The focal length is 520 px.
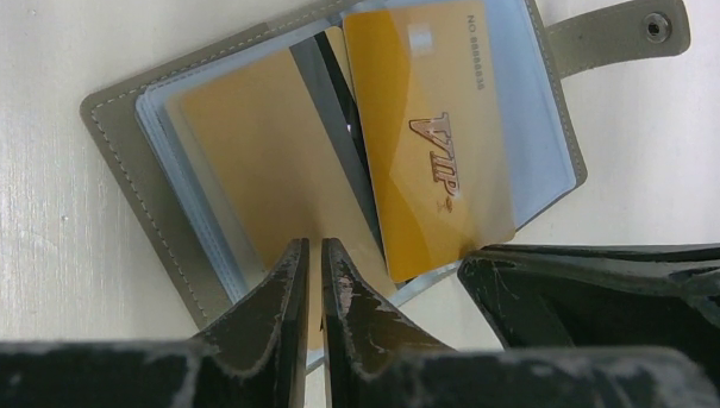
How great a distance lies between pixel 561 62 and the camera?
20.8 cm

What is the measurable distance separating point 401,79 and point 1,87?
0.11m

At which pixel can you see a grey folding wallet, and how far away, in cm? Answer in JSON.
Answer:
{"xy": [119, 154], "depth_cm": 13.1}

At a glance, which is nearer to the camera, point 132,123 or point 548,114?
point 132,123

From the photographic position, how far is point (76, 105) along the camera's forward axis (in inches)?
5.06

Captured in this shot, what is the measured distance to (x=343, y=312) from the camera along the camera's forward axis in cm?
9.1

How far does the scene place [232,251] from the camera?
145 mm

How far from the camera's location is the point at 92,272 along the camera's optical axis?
0.440ft

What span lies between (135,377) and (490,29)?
17.4cm

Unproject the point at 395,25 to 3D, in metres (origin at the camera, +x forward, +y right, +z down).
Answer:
(0.158, 0.011, -0.055)

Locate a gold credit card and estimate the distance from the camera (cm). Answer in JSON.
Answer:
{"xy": [427, 149], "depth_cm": 16.7}

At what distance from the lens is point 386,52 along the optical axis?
157 mm

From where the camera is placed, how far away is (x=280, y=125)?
0.477ft

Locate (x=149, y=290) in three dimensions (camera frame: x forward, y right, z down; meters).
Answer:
(0.142, -0.060, 0.024)

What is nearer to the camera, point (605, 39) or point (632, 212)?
point (605, 39)

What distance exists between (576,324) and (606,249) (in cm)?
2.1

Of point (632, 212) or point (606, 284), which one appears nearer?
point (606, 284)

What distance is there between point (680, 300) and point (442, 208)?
76mm

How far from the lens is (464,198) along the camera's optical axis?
17.7cm
